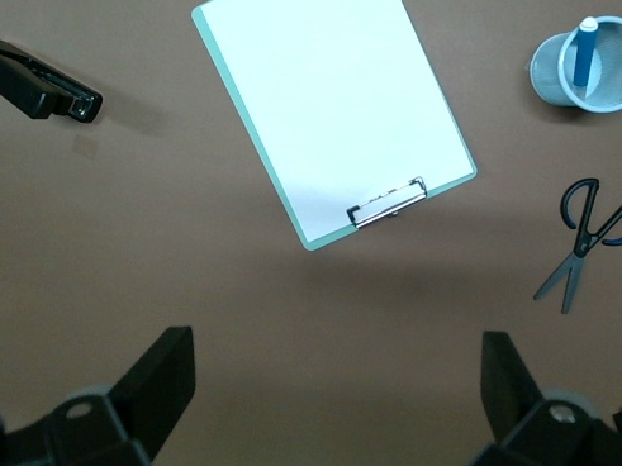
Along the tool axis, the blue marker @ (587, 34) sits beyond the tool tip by 29.2 cm.
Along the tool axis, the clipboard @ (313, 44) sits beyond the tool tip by 41.1 cm.
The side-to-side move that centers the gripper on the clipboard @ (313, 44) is 5.4 cm to the left.
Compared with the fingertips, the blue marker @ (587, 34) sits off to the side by 20.5 cm to the right.
